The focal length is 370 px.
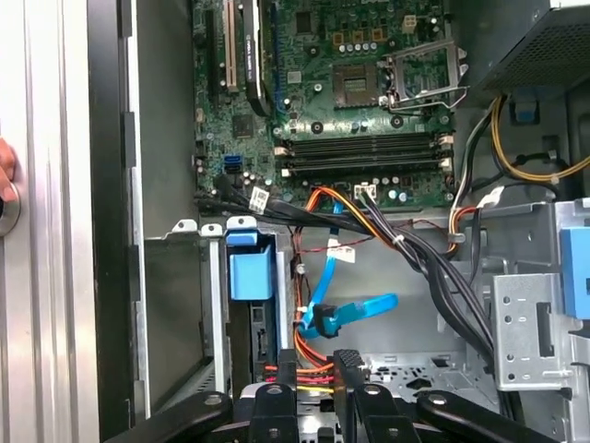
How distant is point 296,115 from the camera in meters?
0.35

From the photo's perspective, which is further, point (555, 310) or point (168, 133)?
point (168, 133)

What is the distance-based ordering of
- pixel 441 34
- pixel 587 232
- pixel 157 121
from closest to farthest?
pixel 587 232 → pixel 157 121 → pixel 441 34

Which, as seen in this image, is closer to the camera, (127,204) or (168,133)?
(127,204)

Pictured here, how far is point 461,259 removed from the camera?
1.023 feet

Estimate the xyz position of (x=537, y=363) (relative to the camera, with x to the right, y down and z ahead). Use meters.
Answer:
(0.128, 0.072, 0.189)

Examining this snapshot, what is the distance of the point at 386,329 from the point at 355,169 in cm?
15.9

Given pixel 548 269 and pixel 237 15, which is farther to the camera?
pixel 237 15

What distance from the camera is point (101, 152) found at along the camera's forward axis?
20.3cm

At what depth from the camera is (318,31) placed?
0.35 meters

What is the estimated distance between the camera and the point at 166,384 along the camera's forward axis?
0.26 m

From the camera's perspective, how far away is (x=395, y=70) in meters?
0.34

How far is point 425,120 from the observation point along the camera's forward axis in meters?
0.34

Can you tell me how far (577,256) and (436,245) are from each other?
0.533ft

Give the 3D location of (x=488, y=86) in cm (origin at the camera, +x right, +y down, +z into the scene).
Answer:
(16.1, -11.5, 29.8)

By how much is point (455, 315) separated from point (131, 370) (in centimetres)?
19.7

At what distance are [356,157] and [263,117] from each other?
3.88 inches

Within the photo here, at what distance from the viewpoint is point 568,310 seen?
184 millimetres

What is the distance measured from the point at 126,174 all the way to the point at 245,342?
118 millimetres

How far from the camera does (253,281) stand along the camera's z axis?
0.688ft

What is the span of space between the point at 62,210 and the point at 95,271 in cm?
24.3

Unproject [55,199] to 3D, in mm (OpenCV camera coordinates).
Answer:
(-259, -28, 395)

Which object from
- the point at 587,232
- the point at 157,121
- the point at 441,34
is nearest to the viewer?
the point at 587,232
